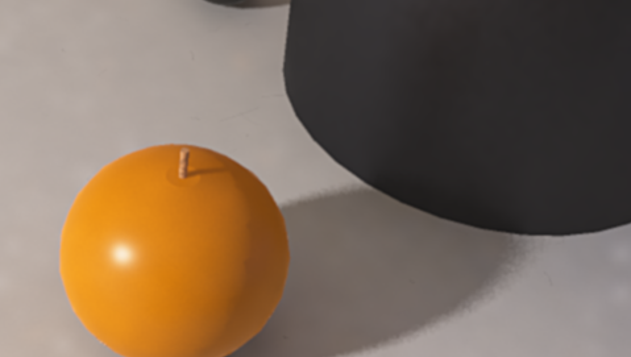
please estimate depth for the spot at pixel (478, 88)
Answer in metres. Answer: The estimated depth of the spot at pixel (478, 88) from the camera is 0.414m.
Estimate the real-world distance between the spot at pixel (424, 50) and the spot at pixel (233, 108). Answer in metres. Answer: The distance of the spot at pixel (424, 50) from the spot at pixel (233, 108) is about 0.109m.
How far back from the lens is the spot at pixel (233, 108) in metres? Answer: From where the picture was taken, the spot at pixel (233, 108) is about 0.494m away.
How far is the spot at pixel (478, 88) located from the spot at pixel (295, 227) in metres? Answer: From the spot at pixel (478, 88) to the spot at pixel (295, 227) it is 0.089m.
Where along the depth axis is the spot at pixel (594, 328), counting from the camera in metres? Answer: The z-distance from the camera to the spot at pixel (594, 328) is 0.421m.
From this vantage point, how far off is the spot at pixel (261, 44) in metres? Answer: The spot at pixel (261, 44) sits 0.534m from the camera.
